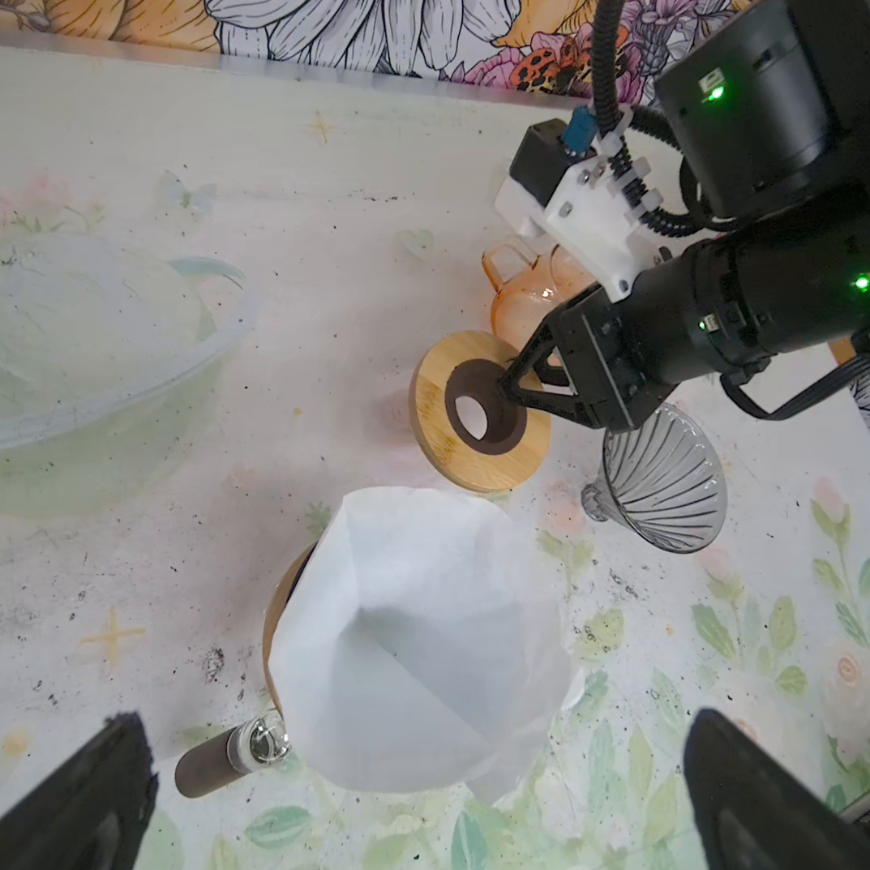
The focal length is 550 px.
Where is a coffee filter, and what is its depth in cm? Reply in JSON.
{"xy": [421, 632], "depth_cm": 25.3}
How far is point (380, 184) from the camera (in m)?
0.510
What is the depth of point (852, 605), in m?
0.541
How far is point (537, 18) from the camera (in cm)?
57.5
